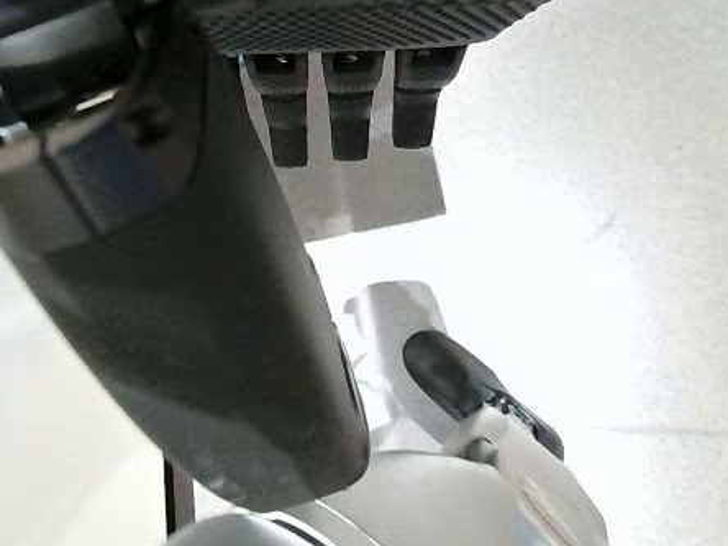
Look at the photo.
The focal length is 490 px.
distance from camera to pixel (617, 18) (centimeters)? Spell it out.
Sixty-one centimetres
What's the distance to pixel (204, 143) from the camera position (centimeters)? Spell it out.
Five centimetres
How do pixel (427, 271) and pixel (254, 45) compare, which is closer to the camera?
Pixel (254, 45)
